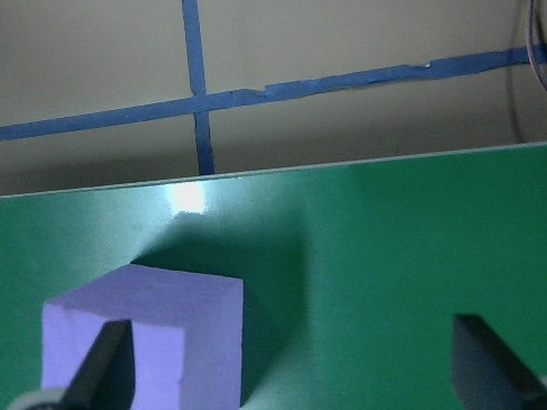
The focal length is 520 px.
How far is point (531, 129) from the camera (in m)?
0.254
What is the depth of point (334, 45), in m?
0.285
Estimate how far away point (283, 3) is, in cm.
29.4
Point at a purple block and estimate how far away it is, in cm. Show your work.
Pixel: (184, 315)
Edges: (42, 335), (240, 339)
Span in pixels = √((240 − 42)² + (339 − 335)²) = 198 px
Actual span ≈ 8.0 cm
Depth = focal length × actual span / span in pixels = 520 × 8.0 / 198 = 21.0 cm
